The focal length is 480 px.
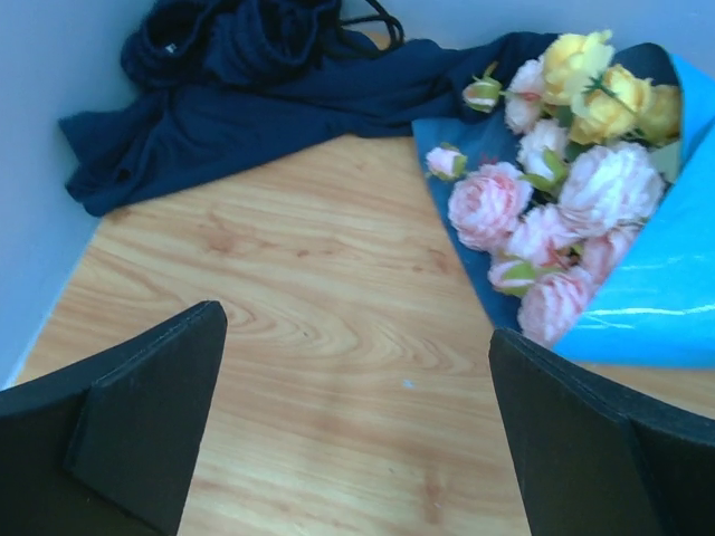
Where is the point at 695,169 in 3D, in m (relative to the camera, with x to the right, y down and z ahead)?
(0.231, -0.068, 0.330)

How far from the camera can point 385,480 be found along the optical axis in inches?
13.14

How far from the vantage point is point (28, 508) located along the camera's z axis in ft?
0.21

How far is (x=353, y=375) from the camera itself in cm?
36.3

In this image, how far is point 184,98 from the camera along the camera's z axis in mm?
443

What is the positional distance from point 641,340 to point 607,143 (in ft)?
0.47

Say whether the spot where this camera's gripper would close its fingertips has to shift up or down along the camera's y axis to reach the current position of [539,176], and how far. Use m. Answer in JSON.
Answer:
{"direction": "up", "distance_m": 0.090}

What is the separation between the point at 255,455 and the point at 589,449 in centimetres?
29.6

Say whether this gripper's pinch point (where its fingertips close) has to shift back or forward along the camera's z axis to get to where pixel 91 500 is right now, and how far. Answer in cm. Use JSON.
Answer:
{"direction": "back", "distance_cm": 7.1}

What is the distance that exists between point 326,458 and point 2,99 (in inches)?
13.43

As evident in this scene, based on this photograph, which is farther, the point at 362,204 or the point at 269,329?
the point at 362,204

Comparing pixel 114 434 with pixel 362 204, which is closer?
pixel 114 434

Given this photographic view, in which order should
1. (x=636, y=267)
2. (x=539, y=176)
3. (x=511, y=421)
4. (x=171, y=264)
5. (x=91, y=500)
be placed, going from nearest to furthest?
(x=91, y=500), (x=511, y=421), (x=636, y=267), (x=539, y=176), (x=171, y=264)

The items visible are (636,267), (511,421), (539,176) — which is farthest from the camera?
(539,176)

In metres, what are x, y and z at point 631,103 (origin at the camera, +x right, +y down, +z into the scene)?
(0.192, -0.115, 0.338)

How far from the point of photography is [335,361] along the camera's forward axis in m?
0.37

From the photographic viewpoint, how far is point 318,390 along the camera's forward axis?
0.36 meters

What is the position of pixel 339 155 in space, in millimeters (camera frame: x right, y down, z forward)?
(-17, -103, 444)

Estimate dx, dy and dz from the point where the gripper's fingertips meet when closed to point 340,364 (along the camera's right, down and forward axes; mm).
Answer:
(-11, 53, 217)

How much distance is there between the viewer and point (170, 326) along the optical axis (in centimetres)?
12.7

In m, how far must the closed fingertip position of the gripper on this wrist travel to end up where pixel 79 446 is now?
0.09

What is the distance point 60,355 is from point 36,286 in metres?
0.06

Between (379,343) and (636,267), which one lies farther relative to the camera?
(379,343)

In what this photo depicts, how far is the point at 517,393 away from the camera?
0.12m

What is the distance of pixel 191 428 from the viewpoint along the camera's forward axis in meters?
0.12

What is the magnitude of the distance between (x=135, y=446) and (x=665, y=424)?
3.70 inches

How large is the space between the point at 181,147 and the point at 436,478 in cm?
34.1
